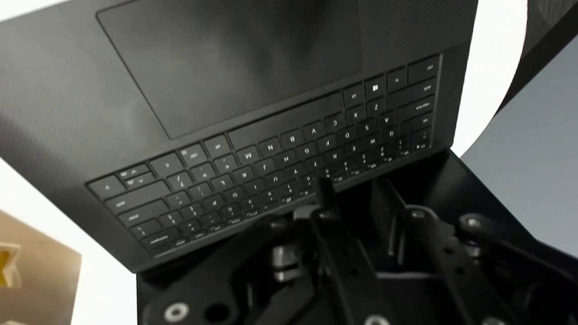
the keyboard at pixel (201, 188) camera distance (m):
0.27
the keyboard at pixel (201, 188) len (m):
0.29
